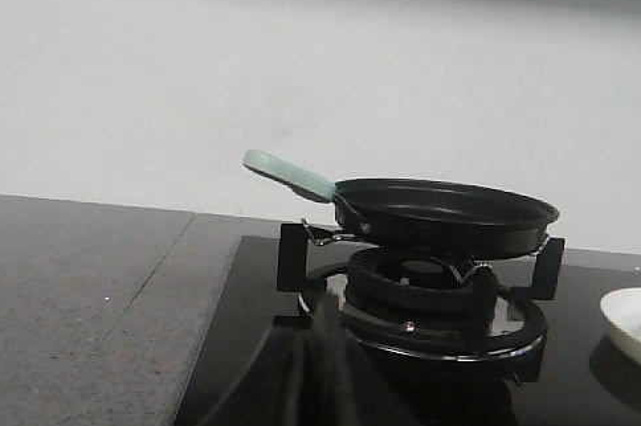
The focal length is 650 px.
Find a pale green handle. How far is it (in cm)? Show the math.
Pixel: (288, 175)
Endpoints: (244, 154), (334, 197)
Apparent size = √((334 - 244)² + (197 - 154)²) = 100 px
True size ≈ 6.8 cm
Distance from the camera = focal length · true size / apparent size = 650 · 6.8 / 100 = 44.2 cm
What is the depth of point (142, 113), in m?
0.71
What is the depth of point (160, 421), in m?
0.32
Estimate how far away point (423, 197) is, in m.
0.53
